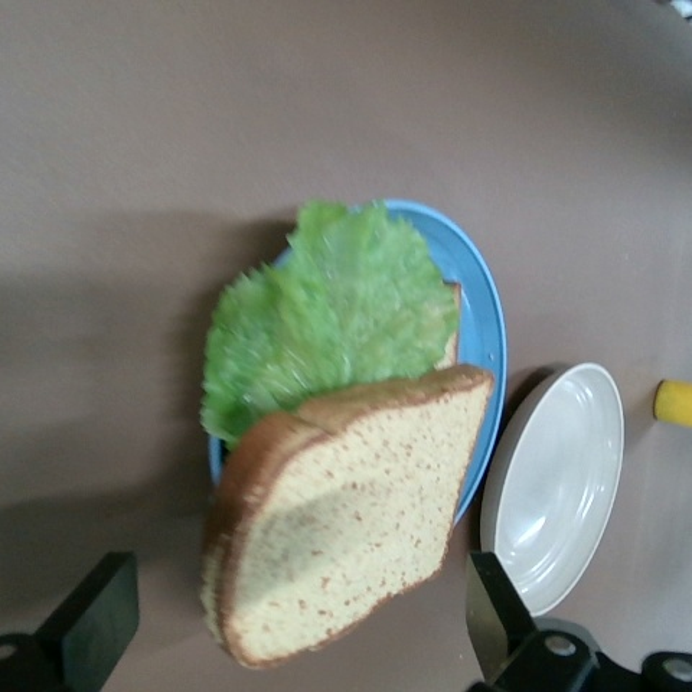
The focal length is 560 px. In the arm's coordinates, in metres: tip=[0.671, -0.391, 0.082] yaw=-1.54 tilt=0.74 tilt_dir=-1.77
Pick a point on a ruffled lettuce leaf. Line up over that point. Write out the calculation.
Ruffled lettuce leaf: at (358, 306)
Spot straight below the gripper: (248, 524)
Offset right in the image ≈ 0.064 m
Offset up in the image ≈ 0.064 m
Image right, in the arm's axes = (cos(yaw), sin(yaw)) = (cos(-1.54), sin(-1.54)) = (0.031, -1.000)
Image up, in the arm's axes = (-sin(yaw), cos(yaw)) = (1.000, 0.031)
Move = offset right × image right + offset up × image up = 0.064 × (0.031, -1.000) + 0.064 × (1.000, 0.031) = (0.066, -0.062) m
Goal = tip + move = (0.671, -0.391) + (0.066, -0.062) = (0.737, -0.453) m
Length of the move = √(0.066² + (-0.062)²) = 0.091 m
Already lined up (within 0.02 m)? 0.091 ≥ 0.02, so no
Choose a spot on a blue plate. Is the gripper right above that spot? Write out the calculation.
Blue plate: at (483, 342)
Spot straight below the gripper: (248, 524)
Offset right in the image ≈ 0.200 m
Offset up in the image ≈ 0.022 m
Image right, in the arm's axes = (cos(yaw), sin(yaw)) = (cos(-1.54), sin(-1.54)) = (0.031, -1.000)
Image up, in the arm's axes = (-sin(yaw), cos(yaw)) = (1.000, 0.031)
Move = offset right × image right + offset up × image up = 0.200 × (0.031, -1.000) + 0.022 × (1.000, 0.031) = (0.028, -0.199) m
Goal = tip + move = (0.671, -0.391) + (0.028, -0.199) = (0.699, -0.590) m
Length of the move = √(0.028² + (-0.199)²) = 0.201 m
Lined up (within 0.02 m)? 0.201 ≥ 0.02, so no
